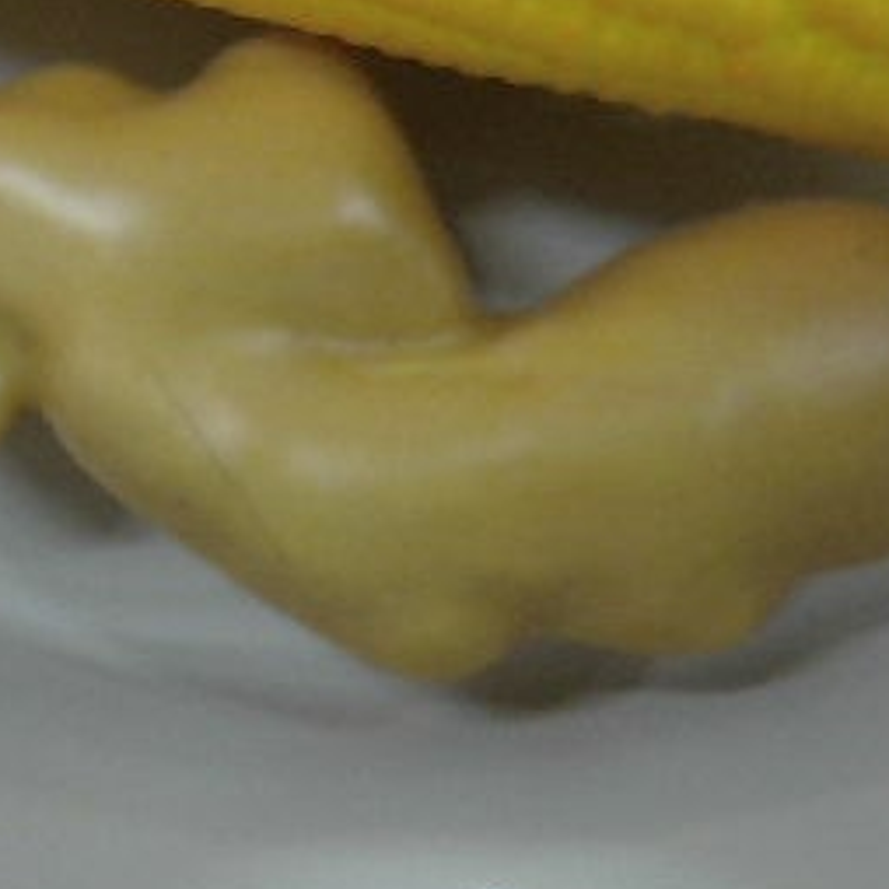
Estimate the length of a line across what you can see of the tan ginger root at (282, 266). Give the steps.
True size: about 4.8 cm
Edges: (200, 551), (342, 60)
Size in the image = sqrt((342 - 200)^2 + (551 - 60)^2) = 511 px
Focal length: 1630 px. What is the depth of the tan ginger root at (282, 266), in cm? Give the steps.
Depth = focal length * true size / size in the image = 1630 * 4.8 / 511 = 15.3 cm
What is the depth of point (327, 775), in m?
0.166
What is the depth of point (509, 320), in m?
0.152
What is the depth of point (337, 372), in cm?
14.9
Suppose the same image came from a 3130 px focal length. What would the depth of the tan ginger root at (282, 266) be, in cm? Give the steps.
Depth = focal length * true size / size in the image = 3130 * 4.8 / 511 = 29.4 cm
